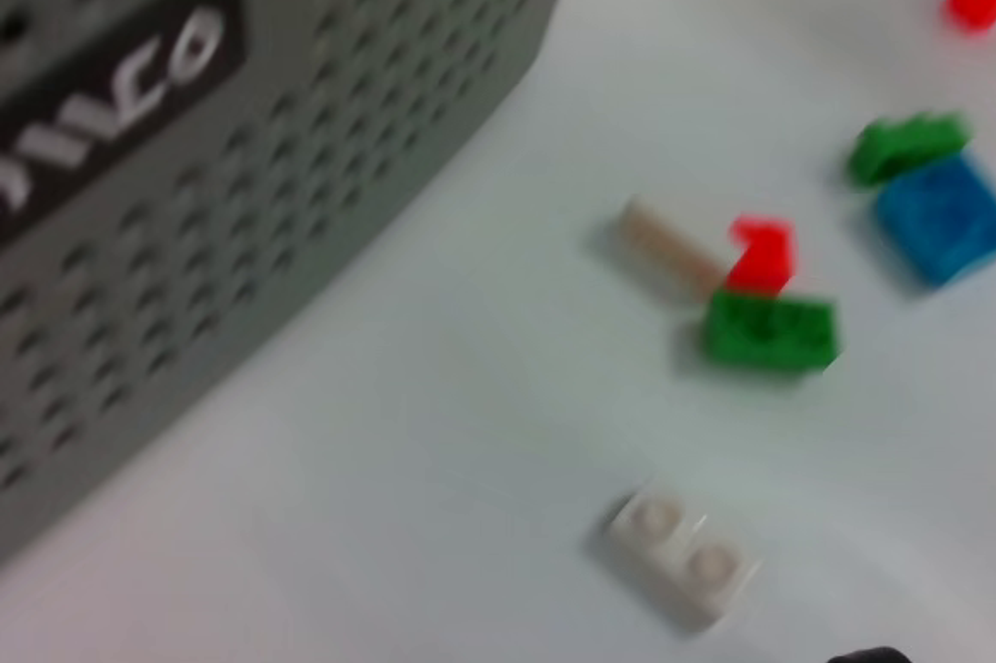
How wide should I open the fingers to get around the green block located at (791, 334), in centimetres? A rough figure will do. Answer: 2 centimeters.
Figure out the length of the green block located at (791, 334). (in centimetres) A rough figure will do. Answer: 3 centimeters.
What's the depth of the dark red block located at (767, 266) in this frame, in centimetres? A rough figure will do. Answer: 27 centimeters.
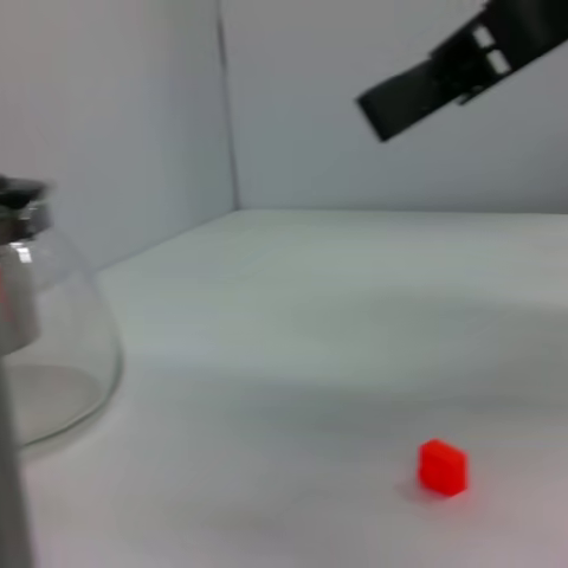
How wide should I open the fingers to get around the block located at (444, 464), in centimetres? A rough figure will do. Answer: 2 centimeters.
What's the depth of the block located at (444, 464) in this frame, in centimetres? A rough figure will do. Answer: 27 centimeters.
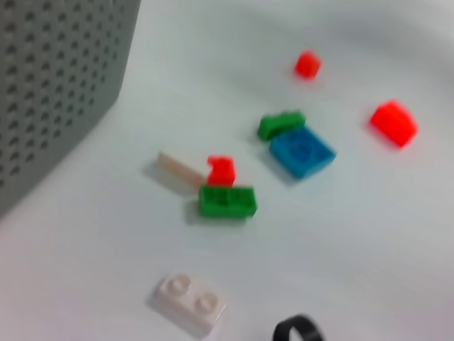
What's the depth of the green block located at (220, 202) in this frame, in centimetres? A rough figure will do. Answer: 31 centimeters.
